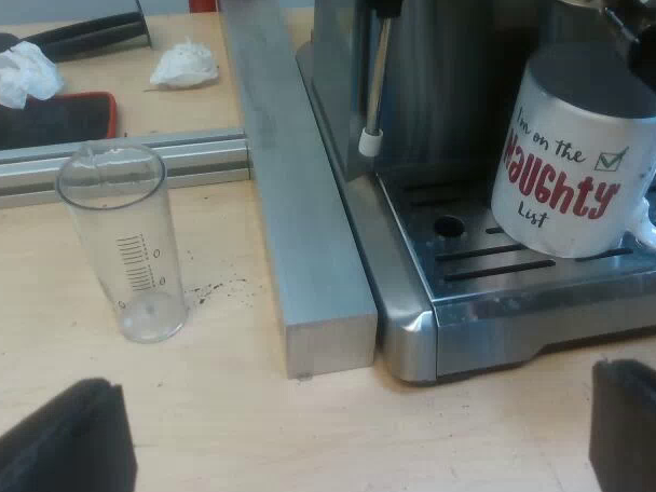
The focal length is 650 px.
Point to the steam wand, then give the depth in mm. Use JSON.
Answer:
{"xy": [372, 87], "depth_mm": 373}

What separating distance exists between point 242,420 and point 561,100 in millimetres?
232

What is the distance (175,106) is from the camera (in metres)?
0.56

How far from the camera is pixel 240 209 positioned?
1.559 ft

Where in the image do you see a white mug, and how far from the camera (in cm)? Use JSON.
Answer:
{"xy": [581, 168], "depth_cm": 32.5}

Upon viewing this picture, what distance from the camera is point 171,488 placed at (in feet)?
1.08

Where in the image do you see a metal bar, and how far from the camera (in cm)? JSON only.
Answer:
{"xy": [294, 195], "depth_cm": 41.6}

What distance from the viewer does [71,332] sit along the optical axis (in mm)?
397

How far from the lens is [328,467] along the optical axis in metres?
0.34

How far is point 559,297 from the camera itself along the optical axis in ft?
1.16

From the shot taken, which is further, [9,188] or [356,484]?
[9,188]

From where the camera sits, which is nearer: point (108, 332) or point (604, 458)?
point (604, 458)

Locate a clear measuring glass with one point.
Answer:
(124,241)

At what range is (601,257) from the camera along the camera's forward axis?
0.37m

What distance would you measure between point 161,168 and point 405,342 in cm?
15.5

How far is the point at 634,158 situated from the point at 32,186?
38.4 cm

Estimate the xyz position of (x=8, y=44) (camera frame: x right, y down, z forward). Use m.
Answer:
(-0.279, -0.175, 0.586)

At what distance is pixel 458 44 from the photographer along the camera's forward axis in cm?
37.0

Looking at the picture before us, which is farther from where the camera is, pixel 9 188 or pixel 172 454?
pixel 9 188

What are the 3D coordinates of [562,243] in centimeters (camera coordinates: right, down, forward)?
(13.1, -0.1, 36.5)

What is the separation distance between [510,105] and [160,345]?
0.26m
